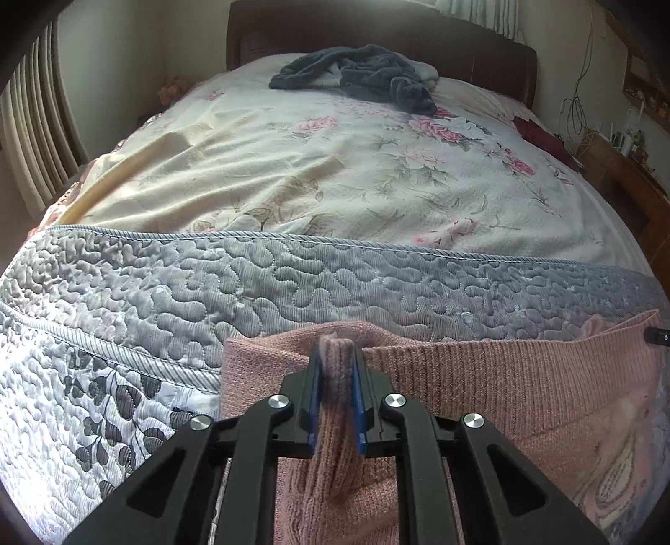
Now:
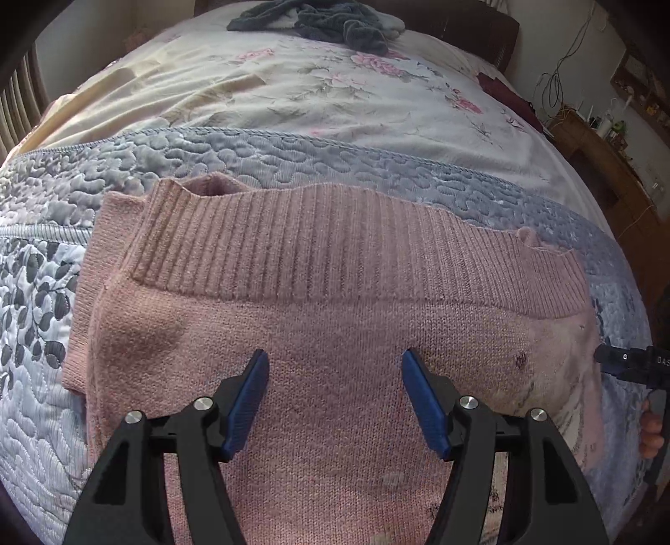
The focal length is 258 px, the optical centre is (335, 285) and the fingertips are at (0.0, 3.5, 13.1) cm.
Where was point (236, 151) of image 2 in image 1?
[355, 273]
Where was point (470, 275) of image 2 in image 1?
[559, 397]
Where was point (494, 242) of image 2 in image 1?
[580, 351]
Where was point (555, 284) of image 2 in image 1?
[622, 363]
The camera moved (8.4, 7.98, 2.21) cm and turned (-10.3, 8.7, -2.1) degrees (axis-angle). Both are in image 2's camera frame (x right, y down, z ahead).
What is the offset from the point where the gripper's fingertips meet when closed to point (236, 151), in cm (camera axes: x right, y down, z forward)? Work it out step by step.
Match in image 1: (355, 273)
Lens distortion: too large to triangulate
Depth ≈ 22.3 cm
Right of the camera ≈ -10.1 cm
Down from the camera ≈ -13.6 cm
Offset = (right, down, depth) - fingertips = (-10.1, -13.6, 22.3) - (0.0, 3.5, 13.1) = (-10.1, -17.1, 9.2) cm
Would closing now pinch that exact spot? no
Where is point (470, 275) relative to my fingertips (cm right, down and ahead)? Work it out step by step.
Match in image 1: (559, 397)
Lens distortion: too large to triangulate
Depth ≈ 14.6 cm
Right of the camera ≈ 8.5 cm
Down from the camera ≈ -0.6 cm
Offset = (right, down, depth) - fingertips = (8.5, -0.6, 14.6) - (0.0, 3.5, 13.1) = (8.5, -4.1, 1.5) cm
Would closing now pinch that exact spot? no
